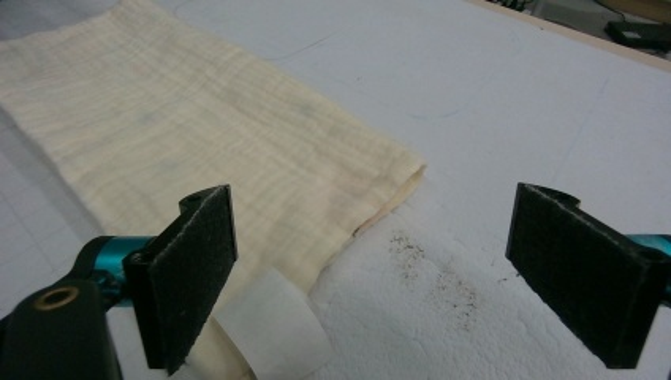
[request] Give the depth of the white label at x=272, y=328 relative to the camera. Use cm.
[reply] 14.0 centimeters from the camera.
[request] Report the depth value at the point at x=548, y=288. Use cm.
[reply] I'd estimate 8.2 centimeters.
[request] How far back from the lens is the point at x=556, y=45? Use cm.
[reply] Maybe 30.5 centimeters.
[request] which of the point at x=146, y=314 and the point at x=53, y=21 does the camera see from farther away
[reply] The point at x=53, y=21 sits farther back.
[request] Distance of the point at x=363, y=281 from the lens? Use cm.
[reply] That's 15.6 centimeters.
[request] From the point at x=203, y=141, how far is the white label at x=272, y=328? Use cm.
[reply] My estimate is 12.3 centimeters.
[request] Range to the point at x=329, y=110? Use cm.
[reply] I'd say 20.5 centimeters.
